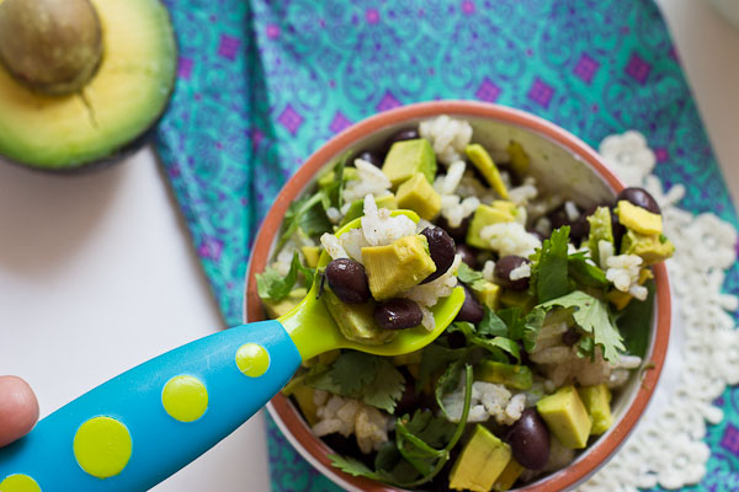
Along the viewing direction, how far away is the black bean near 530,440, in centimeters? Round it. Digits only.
30
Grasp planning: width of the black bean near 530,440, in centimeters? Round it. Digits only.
1
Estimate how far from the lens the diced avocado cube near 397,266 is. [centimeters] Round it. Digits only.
27
